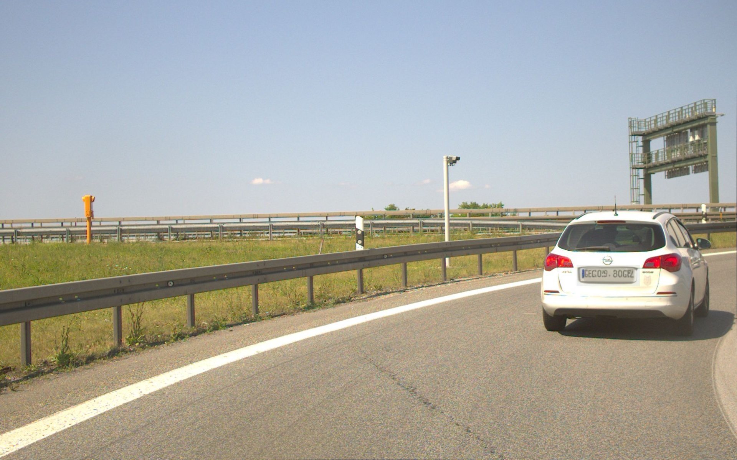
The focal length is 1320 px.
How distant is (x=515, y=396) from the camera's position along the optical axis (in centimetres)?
1079

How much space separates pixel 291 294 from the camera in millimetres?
21721

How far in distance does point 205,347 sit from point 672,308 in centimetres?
512

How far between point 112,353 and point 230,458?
5.34 metres

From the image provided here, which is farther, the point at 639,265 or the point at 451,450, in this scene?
the point at 639,265

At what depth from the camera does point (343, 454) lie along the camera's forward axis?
8132 mm

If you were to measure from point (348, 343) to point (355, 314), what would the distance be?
3383mm

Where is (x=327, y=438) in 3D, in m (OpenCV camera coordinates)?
(-0.26, 1.40, 8.70)

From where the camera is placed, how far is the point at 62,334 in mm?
15251

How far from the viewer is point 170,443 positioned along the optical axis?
845cm

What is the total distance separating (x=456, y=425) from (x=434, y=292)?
40.8 feet

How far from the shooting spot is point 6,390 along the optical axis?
10184 millimetres

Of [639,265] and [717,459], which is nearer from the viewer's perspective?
[717,459]

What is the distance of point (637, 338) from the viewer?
15.5 meters

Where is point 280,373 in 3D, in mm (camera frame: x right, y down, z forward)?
(-770, 1315, 11745)

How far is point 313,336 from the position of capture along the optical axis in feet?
49.2

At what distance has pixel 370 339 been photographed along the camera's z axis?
14.9m

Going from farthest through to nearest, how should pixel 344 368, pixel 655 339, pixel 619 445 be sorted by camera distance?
pixel 655 339 > pixel 344 368 > pixel 619 445

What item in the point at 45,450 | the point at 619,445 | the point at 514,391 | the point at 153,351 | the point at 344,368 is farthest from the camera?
the point at 153,351

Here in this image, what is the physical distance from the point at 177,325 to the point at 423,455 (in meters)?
8.83

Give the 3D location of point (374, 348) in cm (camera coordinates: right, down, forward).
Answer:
(9, 131, 1402)

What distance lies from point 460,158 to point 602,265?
1573 cm

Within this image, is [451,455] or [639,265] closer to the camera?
[451,455]
